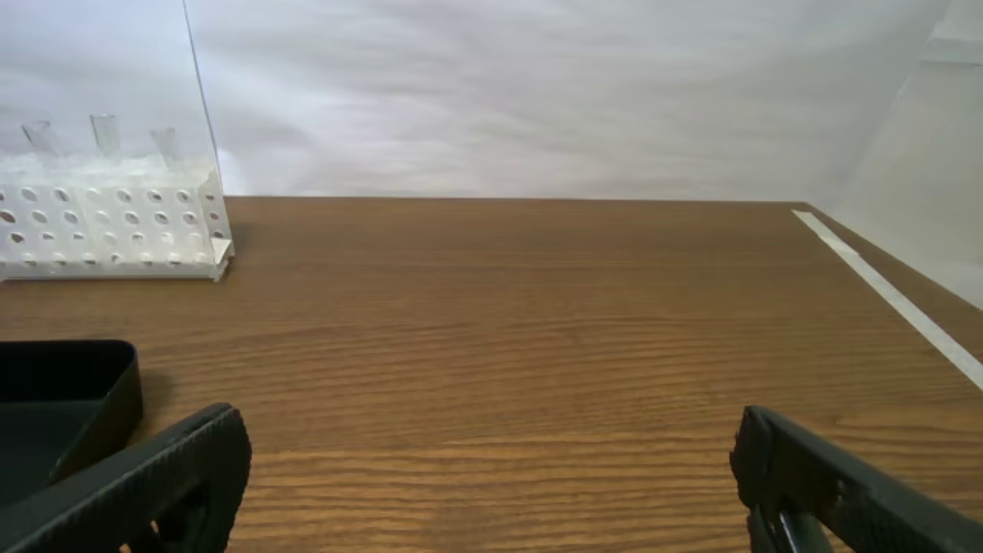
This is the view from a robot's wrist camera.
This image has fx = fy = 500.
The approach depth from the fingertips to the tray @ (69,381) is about 13.5 cm.
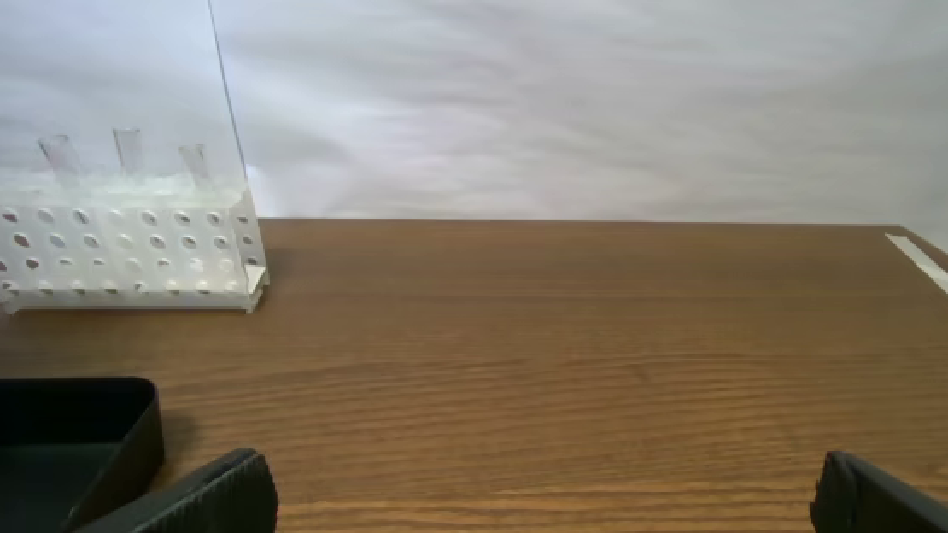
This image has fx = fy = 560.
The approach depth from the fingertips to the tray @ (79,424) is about 13.7 cm.
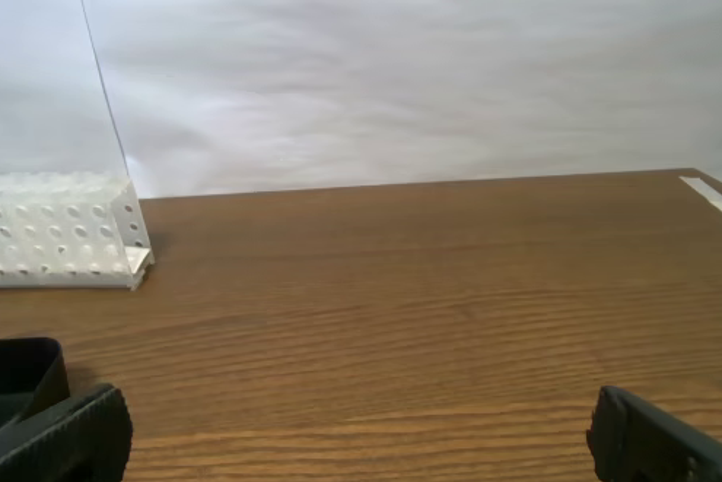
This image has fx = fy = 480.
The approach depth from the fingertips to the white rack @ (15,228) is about 27.9 cm.
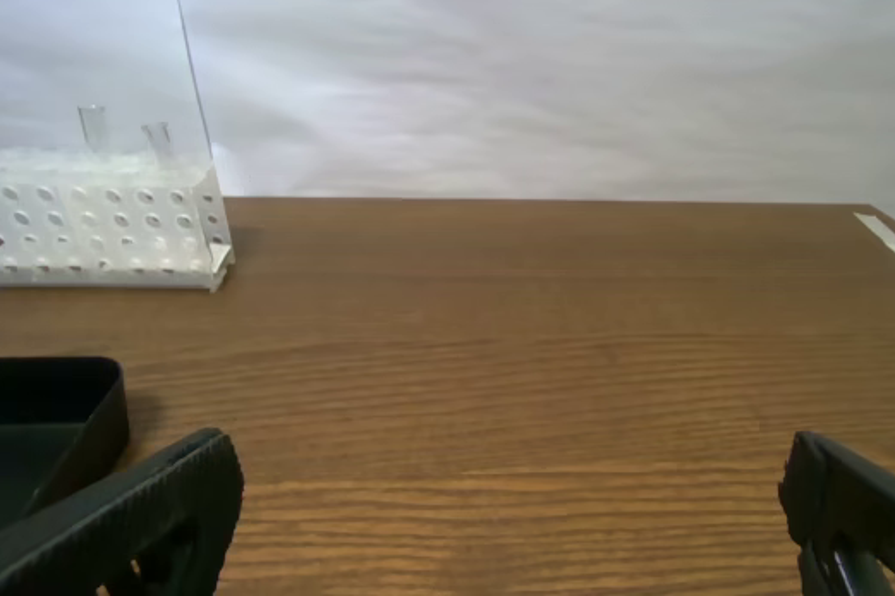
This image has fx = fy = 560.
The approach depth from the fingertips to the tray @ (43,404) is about 13.7 cm.
